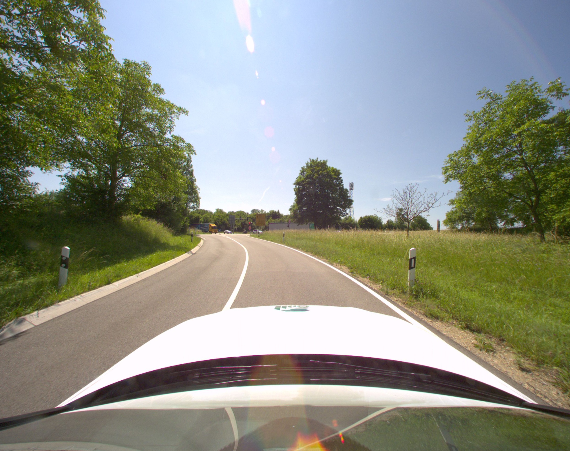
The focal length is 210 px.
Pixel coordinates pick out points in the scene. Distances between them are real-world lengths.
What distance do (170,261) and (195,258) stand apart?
5.38 feet

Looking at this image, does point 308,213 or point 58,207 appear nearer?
point 58,207

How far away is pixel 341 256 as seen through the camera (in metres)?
9.73

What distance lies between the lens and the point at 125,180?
56.1ft

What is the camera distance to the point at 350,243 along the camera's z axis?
14569 millimetres

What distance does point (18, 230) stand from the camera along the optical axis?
303 inches

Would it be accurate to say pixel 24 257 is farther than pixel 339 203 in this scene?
No

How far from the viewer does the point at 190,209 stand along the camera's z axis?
1762 inches

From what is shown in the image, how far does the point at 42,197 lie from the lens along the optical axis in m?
8.04

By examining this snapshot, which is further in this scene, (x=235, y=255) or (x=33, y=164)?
(x=235, y=255)

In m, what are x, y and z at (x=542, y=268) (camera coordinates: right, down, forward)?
(5.89, 1.00, 4.95)

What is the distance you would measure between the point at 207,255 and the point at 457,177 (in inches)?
618

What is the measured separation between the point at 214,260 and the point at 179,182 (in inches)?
405

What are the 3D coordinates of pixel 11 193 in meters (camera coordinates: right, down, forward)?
(-9.40, -1.02, 7.24)

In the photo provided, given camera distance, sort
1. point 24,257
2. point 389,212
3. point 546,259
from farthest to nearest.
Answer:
point 389,212
point 24,257
point 546,259

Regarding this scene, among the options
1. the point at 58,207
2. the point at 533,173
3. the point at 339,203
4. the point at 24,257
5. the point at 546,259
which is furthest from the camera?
the point at 339,203

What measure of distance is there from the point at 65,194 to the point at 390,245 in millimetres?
18026

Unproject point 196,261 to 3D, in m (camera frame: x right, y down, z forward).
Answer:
(-4.27, 1.72, 9.89)

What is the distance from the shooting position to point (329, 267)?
7597 millimetres

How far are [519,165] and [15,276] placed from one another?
823 inches

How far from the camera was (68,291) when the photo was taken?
467cm

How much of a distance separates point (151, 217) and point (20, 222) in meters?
21.1

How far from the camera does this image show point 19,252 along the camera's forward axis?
7053 mm
